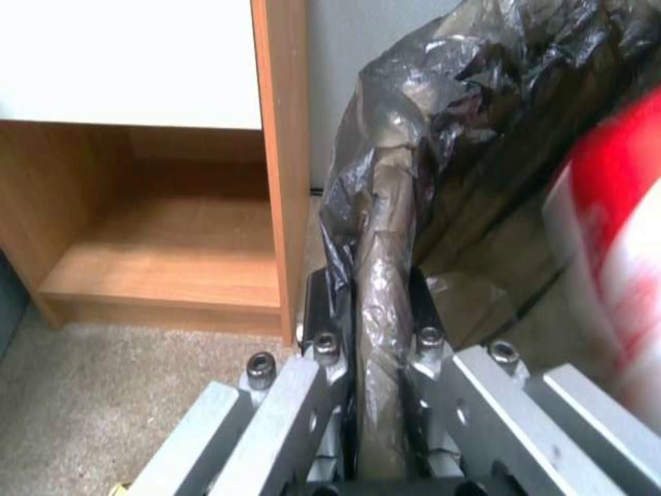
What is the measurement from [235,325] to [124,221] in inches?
9.69

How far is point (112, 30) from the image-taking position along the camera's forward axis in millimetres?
258

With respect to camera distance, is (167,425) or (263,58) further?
(167,425)

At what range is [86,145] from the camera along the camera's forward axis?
1.868 feet

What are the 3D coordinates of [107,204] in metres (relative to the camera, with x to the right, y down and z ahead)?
(-0.400, -0.066, 0.606)

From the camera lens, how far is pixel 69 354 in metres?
0.498

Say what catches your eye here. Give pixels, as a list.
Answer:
- red-and-white wrapper (620,228)

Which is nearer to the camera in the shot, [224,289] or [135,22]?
[135,22]

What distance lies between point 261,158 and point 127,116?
39.8 centimetres

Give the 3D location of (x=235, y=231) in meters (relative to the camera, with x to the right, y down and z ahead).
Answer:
(-0.160, -0.028, 0.571)

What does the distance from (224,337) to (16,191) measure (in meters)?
0.310

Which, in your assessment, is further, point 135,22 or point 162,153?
point 162,153

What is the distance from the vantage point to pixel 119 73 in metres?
0.277

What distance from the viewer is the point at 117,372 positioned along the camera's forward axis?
48.3 centimetres

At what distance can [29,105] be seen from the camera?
0.981ft

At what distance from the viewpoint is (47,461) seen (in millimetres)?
409

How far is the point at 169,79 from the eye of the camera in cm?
27.8

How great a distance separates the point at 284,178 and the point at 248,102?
90 millimetres
